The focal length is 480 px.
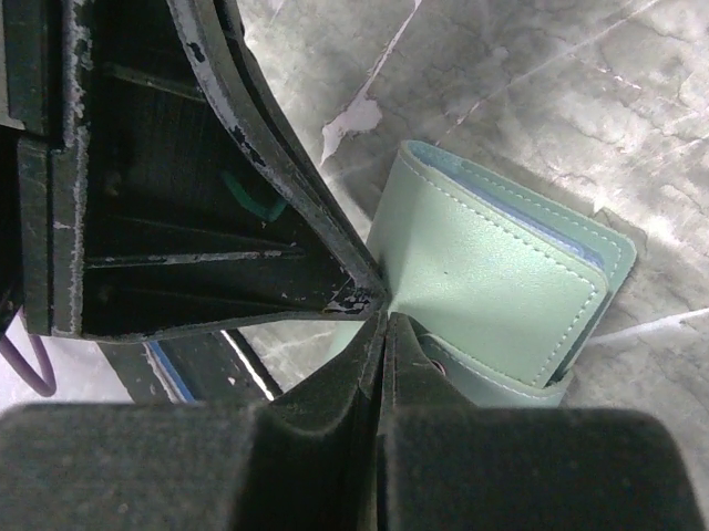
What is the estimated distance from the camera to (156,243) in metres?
0.11

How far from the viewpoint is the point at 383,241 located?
15.2 cm

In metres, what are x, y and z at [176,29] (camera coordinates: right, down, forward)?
(-0.029, -0.038, 0.081)

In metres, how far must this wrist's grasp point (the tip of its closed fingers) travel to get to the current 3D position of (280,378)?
0.10

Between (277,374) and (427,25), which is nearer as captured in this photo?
(427,25)

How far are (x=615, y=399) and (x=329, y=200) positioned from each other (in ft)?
0.33

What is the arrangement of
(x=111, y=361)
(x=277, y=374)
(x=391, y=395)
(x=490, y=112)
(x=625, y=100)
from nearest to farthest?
(x=391, y=395) → (x=625, y=100) → (x=490, y=112) → (x=277, y=374) → (x=111, y=361)

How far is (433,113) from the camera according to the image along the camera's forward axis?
6.04 inches

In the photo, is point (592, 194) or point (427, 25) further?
point (427, 25)

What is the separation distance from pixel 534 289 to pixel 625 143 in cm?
4.6

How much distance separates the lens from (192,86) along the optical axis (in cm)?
9.3

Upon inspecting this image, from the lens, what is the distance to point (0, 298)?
0.326ft

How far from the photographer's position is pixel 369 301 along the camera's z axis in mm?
147

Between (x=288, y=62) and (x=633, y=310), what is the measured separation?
15.0 centimetres

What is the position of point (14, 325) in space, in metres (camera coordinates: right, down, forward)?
(-0.260, 0.046, 0.397)

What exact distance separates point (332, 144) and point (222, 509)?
0.16 metres

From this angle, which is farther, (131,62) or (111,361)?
(111,361)

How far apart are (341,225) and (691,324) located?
97mm

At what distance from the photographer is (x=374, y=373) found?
9.6cm

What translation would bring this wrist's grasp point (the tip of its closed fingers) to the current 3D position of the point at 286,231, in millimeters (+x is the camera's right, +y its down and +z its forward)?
(-28, -27, -25)

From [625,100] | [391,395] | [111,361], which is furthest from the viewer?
[111,361]

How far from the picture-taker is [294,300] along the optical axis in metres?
0.14

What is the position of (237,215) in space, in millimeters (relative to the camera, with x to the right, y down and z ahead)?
(-28, -12, 119)

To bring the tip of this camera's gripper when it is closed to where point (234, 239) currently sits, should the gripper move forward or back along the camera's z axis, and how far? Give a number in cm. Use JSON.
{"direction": "back", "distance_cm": 2.8}

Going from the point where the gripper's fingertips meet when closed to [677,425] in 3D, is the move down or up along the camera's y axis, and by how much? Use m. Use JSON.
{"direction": "down", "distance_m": 0.027}

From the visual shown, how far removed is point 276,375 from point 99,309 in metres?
0.13

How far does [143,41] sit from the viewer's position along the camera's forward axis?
0.09 m
